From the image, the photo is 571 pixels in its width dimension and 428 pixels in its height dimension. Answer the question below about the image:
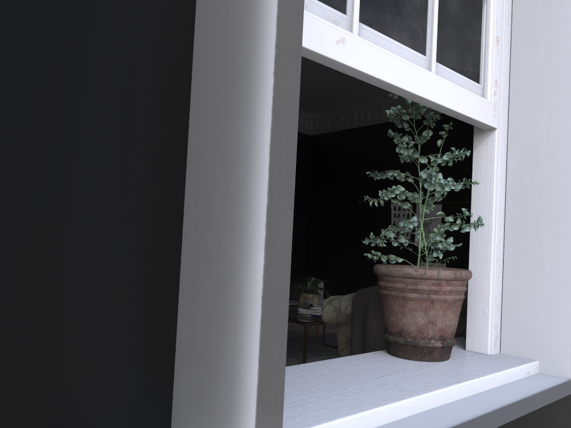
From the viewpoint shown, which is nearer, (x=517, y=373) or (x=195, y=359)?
(x=195, y=359)

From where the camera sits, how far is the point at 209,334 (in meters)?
0.98

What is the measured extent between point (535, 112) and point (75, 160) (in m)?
1.83

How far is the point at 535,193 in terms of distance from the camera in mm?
2036

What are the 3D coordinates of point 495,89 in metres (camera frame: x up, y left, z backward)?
(0.51, -0.86, -2.08)

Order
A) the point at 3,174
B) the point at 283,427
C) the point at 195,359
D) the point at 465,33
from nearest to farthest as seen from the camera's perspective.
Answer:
the point at 3,174 < the point at 195,359 < the point at 283,427 < the point at 465,33

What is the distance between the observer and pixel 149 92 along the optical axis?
3.38 feet

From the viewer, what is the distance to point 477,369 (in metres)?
1.77

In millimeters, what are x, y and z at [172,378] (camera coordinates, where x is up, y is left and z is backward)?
(-346, 238, -1056)

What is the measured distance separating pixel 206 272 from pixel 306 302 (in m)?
4.59

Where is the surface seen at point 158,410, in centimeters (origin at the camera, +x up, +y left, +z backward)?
(-40, 26, -103)

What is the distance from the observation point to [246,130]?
94 centimetres

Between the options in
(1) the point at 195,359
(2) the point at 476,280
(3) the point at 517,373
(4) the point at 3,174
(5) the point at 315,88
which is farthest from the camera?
(5) the point at 315,88

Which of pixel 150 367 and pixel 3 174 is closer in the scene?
pixel 3 174

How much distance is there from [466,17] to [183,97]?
137 centimetres

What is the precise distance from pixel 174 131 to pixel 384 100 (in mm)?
8106

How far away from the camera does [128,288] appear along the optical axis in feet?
3.25

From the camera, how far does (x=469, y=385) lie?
160 cm

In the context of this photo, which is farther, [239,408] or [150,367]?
[150,367]

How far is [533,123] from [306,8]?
119 cm

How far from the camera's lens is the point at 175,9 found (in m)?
1.07

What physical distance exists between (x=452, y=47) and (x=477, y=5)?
282mm

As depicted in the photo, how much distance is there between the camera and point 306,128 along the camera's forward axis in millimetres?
9976
